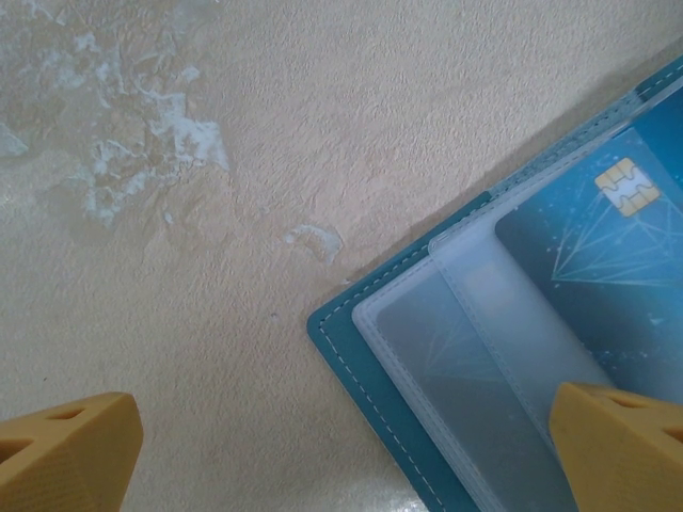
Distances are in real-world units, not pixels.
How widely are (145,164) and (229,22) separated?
45mm

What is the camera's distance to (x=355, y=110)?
0.11 meters

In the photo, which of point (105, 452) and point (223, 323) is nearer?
point (105, 452)

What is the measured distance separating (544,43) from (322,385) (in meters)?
0.11

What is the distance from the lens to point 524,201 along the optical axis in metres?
0.10

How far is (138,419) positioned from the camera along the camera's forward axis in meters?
0.10

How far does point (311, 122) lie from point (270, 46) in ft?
0.08

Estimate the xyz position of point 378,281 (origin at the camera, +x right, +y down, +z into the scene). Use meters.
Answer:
(0.010, 0.007, 0.106)

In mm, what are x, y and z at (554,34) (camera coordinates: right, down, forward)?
(57, -57, 108)

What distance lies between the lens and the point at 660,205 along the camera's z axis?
0.10 m

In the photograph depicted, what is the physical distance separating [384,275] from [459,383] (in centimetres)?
3.2

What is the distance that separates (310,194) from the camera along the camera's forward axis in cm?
11.0

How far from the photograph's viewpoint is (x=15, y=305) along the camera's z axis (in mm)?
114

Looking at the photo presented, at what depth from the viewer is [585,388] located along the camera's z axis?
0.282 feet

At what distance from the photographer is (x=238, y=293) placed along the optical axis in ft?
0.36

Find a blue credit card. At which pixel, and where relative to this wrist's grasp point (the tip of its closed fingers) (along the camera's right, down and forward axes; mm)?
(608,245), offset (63, -36, 3)

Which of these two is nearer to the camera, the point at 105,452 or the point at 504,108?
the point at 105,452
